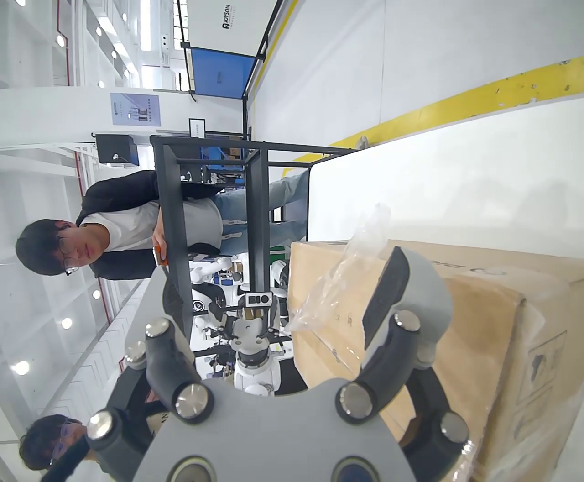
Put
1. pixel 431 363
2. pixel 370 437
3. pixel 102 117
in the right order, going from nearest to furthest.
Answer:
pixel 370 437 → pixel 431 363 → pixel 102 117

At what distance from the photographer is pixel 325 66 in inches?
59.65

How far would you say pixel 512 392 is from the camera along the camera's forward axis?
9.6 centimetres

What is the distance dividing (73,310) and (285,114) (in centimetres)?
473.9

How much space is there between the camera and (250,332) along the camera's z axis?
0.407 m

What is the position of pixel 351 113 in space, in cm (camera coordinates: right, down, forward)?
(40.1, -78.8, 128.2)

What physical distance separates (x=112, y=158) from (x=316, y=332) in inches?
150.06

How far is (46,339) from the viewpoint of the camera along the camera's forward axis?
317.4cm

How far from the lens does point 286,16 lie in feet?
6.819

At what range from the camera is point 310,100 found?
5.701ft

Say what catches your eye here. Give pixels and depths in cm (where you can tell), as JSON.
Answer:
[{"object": "crumpled tape", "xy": [341, 273], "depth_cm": 21.8}, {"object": "box", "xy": [457, 319]}]

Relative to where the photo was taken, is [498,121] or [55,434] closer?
[498,121]

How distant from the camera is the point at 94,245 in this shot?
0.745m

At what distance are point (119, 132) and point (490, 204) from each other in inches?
155.41

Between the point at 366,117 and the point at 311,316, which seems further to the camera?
the point at 366,117

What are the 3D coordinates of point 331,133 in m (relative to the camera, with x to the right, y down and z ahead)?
(0.315, -0.769, 1.494)

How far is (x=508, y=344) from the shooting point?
9.5 cm

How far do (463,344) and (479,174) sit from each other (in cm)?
21.3
